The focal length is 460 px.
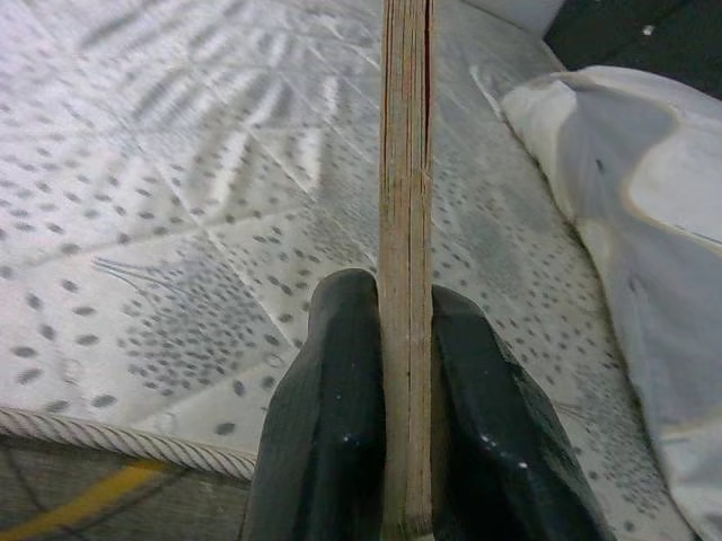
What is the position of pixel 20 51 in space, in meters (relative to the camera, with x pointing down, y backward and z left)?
(-0.165, -0.341, 0.261)

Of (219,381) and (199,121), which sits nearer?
(219,381)

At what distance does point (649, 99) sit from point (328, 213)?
0.392 m

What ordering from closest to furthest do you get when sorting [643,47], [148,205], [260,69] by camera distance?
[148,205] → [260,69] → [643,47]

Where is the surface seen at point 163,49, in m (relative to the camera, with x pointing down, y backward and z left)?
(-0.209, -0.427, 0.194)

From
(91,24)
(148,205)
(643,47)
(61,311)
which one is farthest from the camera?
(643,47)

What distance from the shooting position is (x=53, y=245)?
9.56 inches

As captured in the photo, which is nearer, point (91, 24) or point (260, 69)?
point (91, 24)

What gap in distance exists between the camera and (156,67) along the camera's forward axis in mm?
402

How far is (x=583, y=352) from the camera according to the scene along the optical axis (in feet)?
1.266

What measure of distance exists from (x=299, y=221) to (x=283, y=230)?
19 mm

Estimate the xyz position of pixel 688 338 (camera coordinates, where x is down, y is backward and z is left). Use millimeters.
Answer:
(50, -330, -232)

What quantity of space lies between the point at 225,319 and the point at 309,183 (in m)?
0.161

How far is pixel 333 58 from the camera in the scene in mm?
588

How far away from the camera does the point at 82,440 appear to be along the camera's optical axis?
0.190 metres

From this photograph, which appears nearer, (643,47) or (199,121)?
(199,121)

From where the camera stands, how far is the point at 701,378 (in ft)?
1.029

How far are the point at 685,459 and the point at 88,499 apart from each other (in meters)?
0.352

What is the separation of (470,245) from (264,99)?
0.795 feet

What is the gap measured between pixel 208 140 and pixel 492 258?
26.6 cm

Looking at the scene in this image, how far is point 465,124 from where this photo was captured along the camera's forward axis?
2.073 feet

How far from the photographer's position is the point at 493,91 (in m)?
0.803

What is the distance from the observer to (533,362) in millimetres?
344
